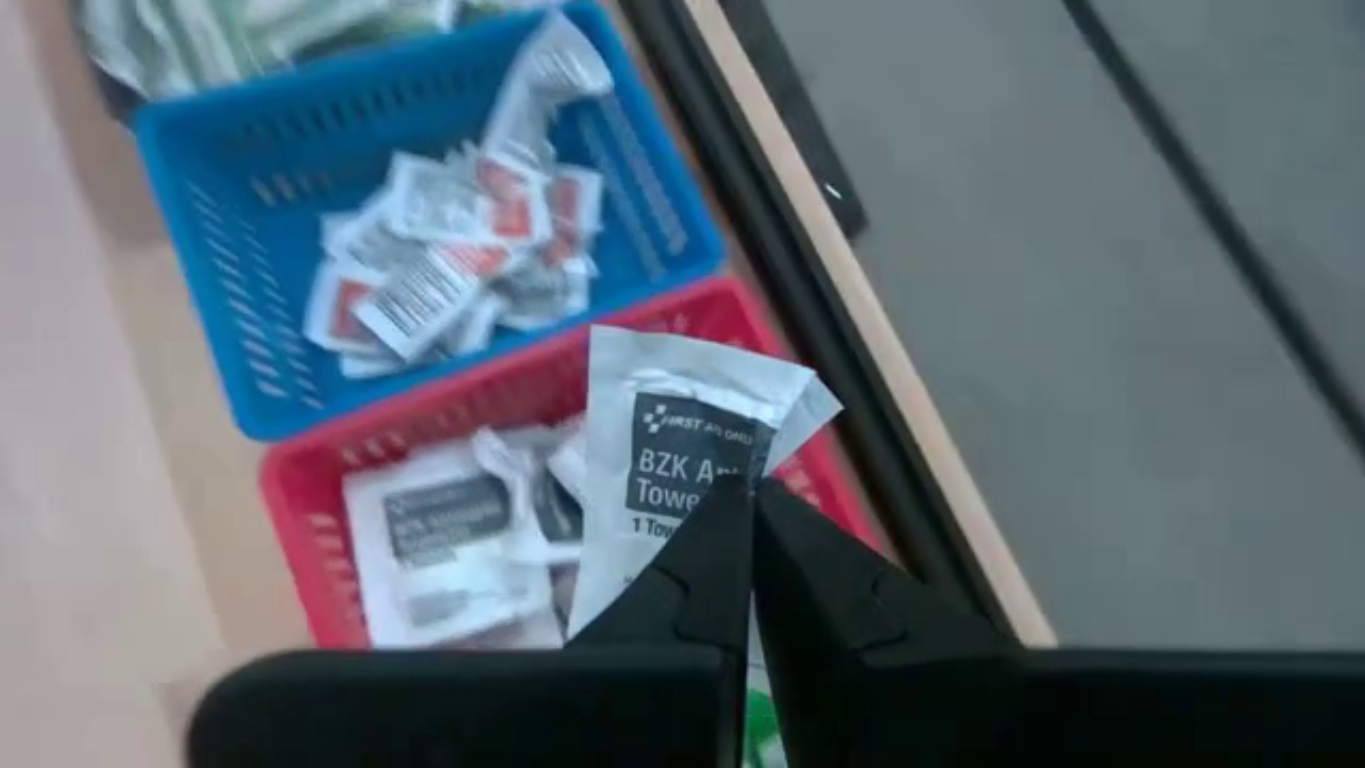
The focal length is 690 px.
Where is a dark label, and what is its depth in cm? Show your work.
Pixel: (442, 515)
Endpoints: (391, 533), (510, 508)
Size in the image = sqrt((510 - 391)^2 + (533 - 508)^2) = 122 px
Physical size ≈ 3.5 cm
Depth = focal length * physical size / size in the image = 690 * 3.5 / 122 = 19.8 cm
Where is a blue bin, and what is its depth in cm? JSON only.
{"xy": [267, 150], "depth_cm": 23.4}
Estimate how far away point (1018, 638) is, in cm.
25.4
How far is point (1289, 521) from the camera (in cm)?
130.8
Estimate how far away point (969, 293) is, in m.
1.313
